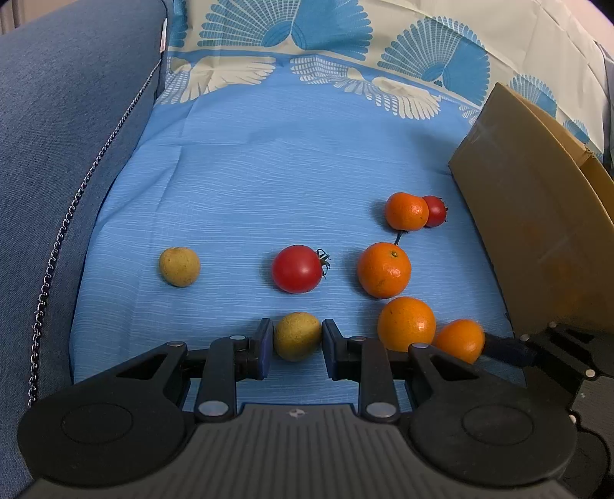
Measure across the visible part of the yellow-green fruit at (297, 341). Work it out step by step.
Real span: about 2.6 cm
Edges: (297, 312), (297, 361)
Span in pixels = 361 - 312 = 49 px
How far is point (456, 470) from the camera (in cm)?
3.7
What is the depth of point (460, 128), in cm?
38.4
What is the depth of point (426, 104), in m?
0.39
